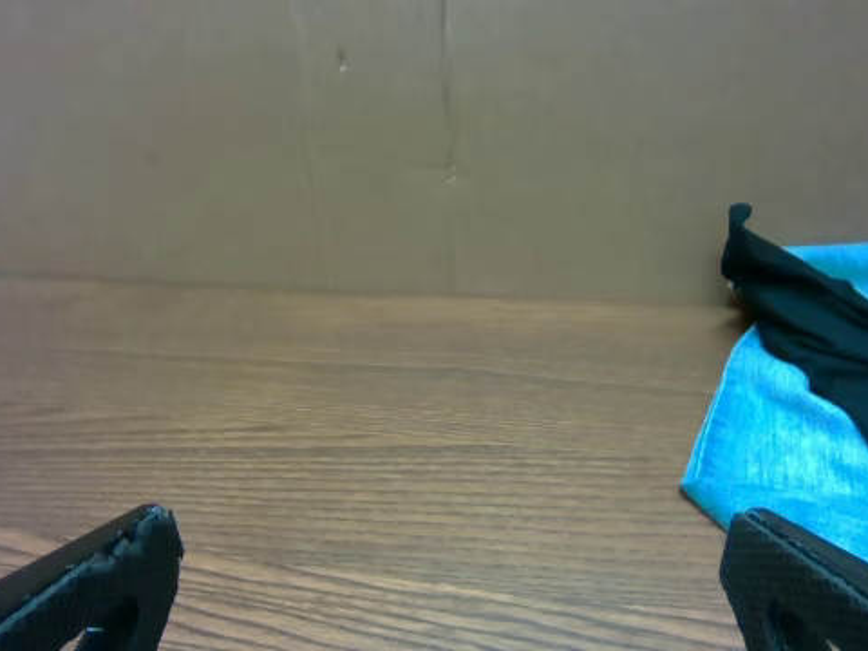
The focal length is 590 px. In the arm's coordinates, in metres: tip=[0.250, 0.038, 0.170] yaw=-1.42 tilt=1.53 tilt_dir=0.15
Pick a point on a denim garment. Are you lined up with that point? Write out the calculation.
Denim garment: at (783, 460)
Where the gripper would land, going straight down: below the picture
Error right in the picture ≈ 0.209 m
Error up in the picture ≈ 0.227 m
Picture right, in the arm's axes = (cos(yaw), sin(yaw)) = (cos(-1.42), sin(-1.42)) = (0.150, -0.989)
Picture up, in the arm's axes = (-sin(yaw), cos(yaw)) = (0.989, 0.150)
Move = error right × picture right + error up × picture up = 0.209 × (0.150, -0.989) + 0.227 × (0.989, 0.150) = (0.256, -0.173) m
Target = tip + move = (0.250, 0.038) + (0.256, -0.173) = (0.506, -0.135) m
Length of the move = √(0.256² + (-0.173)²) = 0.309 m
Lined up (within 0.02 m)? 0.309 ≥ 0.02, so no
